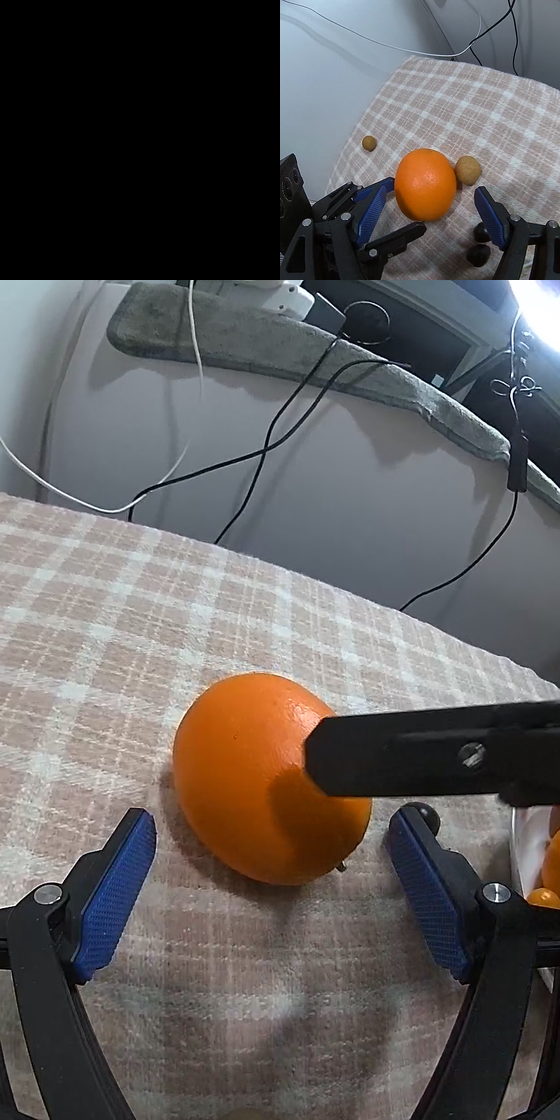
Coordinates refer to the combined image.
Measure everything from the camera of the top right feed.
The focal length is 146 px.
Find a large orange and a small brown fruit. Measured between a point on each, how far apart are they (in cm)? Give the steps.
Large orange: at (425, 185), depth: about 12.3 cm
Small brown fruit: at (369, 143), depth: about 23.8 cm
Difference in the image plane: about 10.8 cm
Depth difference = 23.8 - 12.3 = 11.5 cm
Distance = sqrt(difference in the image plane^2 + depth difference^2) = sqrt(10.8^2 + 11.5^2) = 15.8 cm
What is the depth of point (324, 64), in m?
0.194
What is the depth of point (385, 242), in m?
0.092
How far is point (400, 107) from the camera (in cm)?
25.2
